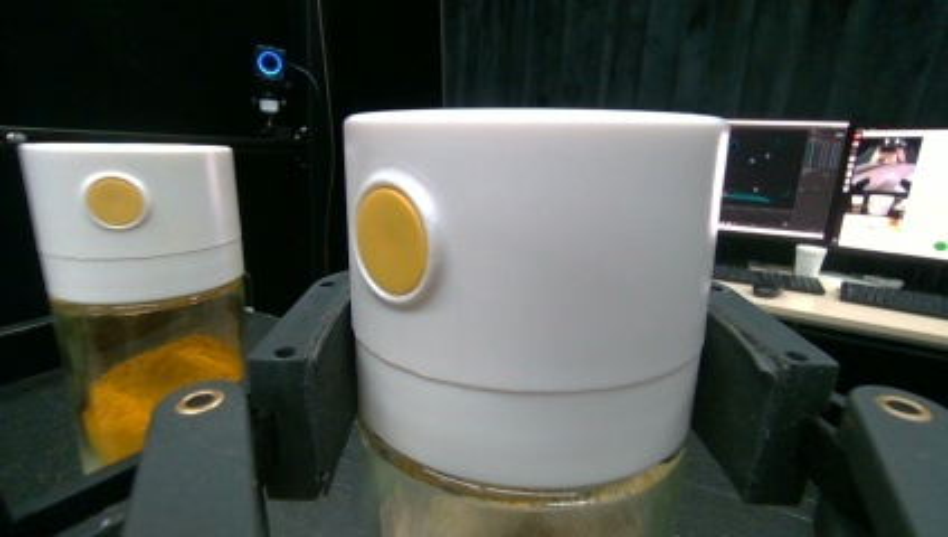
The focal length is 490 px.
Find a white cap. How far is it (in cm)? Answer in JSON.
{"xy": [133, 202], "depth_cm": 13.8}
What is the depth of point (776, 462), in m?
0.069
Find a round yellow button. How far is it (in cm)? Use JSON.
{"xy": [390, 224], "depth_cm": 6.3}
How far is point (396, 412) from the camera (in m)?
0.072
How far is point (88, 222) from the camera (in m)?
0.136
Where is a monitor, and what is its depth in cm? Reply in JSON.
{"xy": [785, 153], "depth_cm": 151.3}
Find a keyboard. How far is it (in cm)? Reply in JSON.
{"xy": [906, 300], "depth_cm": 123.0}
